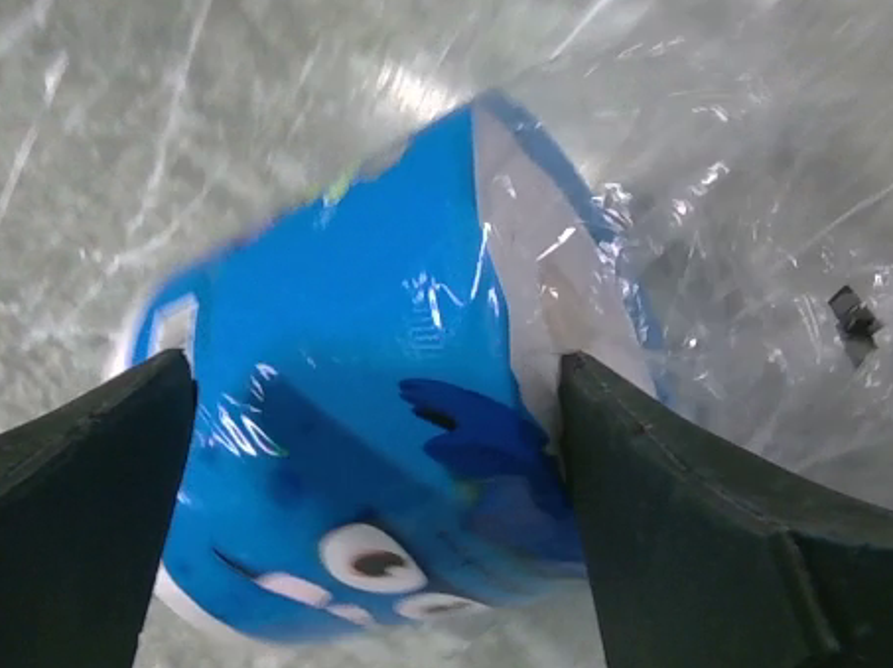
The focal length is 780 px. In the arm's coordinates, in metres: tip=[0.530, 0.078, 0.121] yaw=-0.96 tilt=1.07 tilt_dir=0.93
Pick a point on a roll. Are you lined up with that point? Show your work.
Roll: pixel (365, 475)
Where the gripper would land if lowered straight down: (371, 369)
Error right in the image ≈ 0.002 m
Error up in the image ≈ -0.020 m
Image right, in the arm's axes = (cos(yaw), sin(yaw)) = (cos(-0.96), sin(-0.96)) = (0.574, -0.819)
Image up, in the arm's axes = (-sin(yaw), cos(yaw)) = (0.819, 0.574)
Move = error right × image right + error up × image up = 0.002 × (0.574, -0.819) + (-0.020) × (0.819, 0.574) = (-0.015, -0.013) m
Goal = tip + move = (0.530, 0.078) + (-0.015, -0.013) = (0.515, 0.065) m
Length of the move = √((-0.015)² + (-0.013)²) = 0.01985 m
Lined up (within 0.02 m)? 0.01985 < 0.02, so yes
